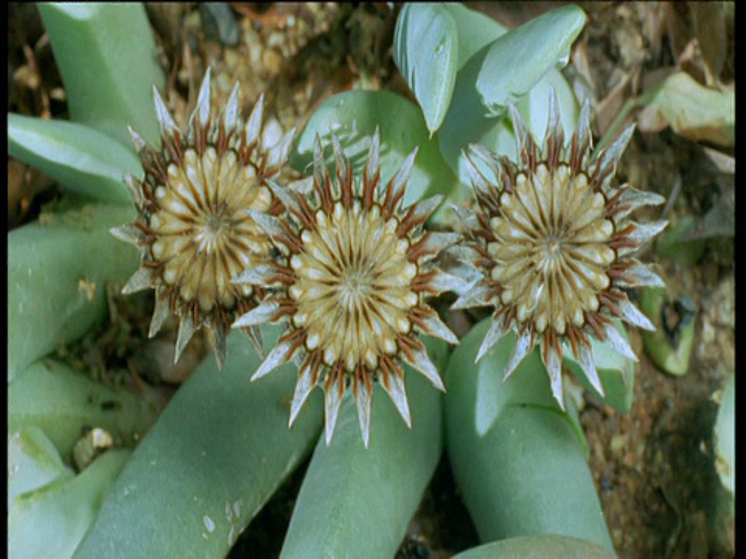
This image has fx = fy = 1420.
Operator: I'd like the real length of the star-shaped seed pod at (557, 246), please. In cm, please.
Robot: ~4.0 centimetres
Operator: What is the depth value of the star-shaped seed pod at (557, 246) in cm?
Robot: ~18.4 centimetres
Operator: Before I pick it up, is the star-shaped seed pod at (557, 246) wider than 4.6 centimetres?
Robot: no
